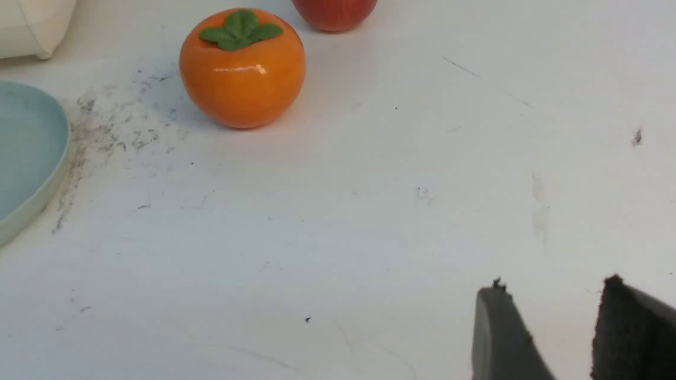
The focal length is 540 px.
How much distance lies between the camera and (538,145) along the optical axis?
0.351 meters

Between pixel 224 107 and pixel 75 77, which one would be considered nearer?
pixel 224 107

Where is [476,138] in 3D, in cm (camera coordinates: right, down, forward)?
(9.2, -3.4, 35.9)

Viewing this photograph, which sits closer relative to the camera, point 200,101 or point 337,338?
point 337,338

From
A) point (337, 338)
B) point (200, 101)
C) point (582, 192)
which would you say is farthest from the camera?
point (200, 101)

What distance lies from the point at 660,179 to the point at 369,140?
7.00 inches

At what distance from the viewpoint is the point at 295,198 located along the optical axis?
320 mm

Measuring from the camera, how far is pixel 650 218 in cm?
30.0

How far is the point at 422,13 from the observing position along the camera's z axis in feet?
1.640

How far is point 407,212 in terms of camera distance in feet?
1.013

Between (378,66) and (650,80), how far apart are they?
20.3 centimetres

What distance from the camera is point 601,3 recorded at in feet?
1.652

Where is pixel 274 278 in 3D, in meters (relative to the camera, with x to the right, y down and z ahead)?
(-0.033, 0.045, 0.276)

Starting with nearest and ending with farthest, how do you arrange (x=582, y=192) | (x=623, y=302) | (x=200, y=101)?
1. (x=623, y=302)
2. (x=582, y=192)
3. (x=200, y=101)

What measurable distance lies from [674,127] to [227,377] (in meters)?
0.325

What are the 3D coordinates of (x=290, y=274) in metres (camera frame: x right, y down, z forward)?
(-0.025, 0.043, 0.277)

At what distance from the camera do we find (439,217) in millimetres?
305

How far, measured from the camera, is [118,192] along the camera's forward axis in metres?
0.327

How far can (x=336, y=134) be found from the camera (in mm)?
366

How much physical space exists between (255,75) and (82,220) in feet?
0.432

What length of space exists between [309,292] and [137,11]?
37.7 cm

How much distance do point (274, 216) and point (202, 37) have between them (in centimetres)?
12.9

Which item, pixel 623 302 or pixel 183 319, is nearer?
pixel 623 302
